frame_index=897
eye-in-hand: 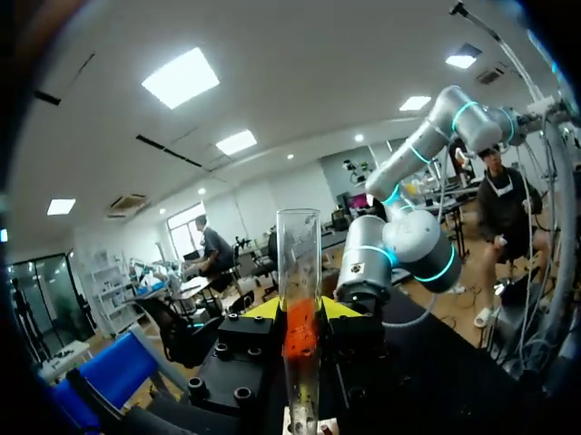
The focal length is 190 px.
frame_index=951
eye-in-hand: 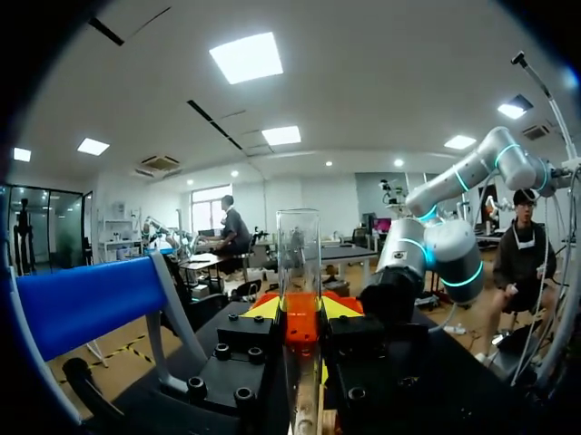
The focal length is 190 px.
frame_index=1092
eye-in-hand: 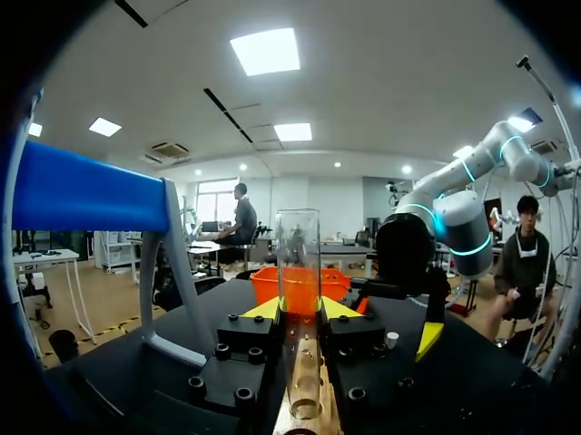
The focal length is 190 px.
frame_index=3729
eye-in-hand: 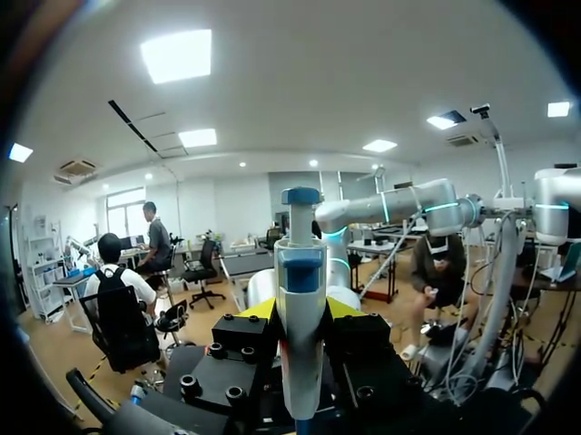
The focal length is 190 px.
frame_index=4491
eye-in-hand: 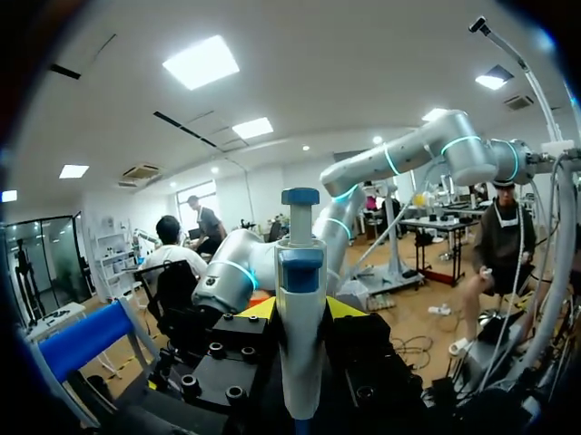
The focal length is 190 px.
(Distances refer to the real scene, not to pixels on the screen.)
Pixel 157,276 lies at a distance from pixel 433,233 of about 15.7 ft.
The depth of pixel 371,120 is 10.9 ft.
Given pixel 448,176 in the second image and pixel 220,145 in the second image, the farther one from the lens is pixel 220,145 in the second image.
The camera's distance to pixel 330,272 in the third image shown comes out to 1.8 ft.
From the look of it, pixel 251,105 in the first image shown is 6.8 ft from the camera.
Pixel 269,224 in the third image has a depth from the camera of 16.9 ft.
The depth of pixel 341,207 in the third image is 16.6 ft.
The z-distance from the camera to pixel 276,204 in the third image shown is 17.0 ft.
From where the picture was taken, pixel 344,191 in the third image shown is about 16.7 ft away.
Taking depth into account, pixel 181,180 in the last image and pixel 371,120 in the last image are 16.1 ft apart.
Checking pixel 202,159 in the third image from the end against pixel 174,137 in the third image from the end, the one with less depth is pixel 174,137 in the third image from the end.
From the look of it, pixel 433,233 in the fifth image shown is 11.9 ft from the camera.
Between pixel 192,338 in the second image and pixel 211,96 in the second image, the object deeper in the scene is pixel 211,96 in the second image.
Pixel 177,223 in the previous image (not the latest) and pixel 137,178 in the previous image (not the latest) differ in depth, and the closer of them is pixel 137,178 in the previous image (not the latest).
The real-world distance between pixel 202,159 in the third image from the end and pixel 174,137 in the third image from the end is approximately 3.8 ft.
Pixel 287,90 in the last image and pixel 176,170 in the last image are 10.6 ft apart.
